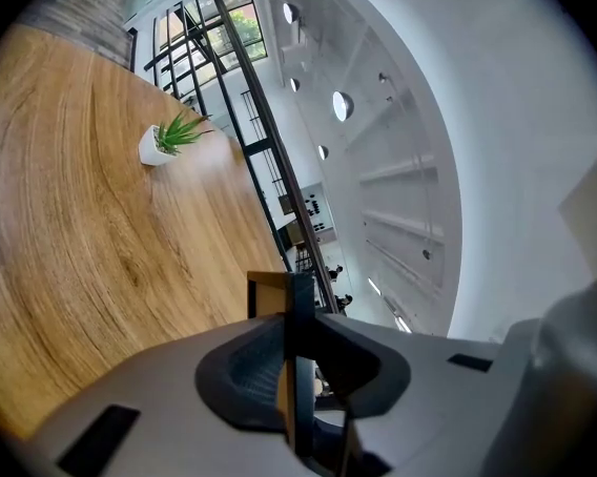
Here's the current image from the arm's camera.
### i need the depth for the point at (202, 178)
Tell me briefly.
35.0 cm from the camera.

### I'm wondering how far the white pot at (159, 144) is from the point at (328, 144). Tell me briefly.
Just about 585.4 cm.

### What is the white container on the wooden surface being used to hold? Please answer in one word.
Plant

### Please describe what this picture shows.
The picture shows a tilted wide-angle view of a bright indoor space, with a small green plant in a white pot on a wooden surface, dark railings beyond it, and a grey and black gripper in the foreground.

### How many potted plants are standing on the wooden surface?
There is one potted plant on the wooden surface.

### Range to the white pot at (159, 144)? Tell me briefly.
Its depth is about 17.0 cm.

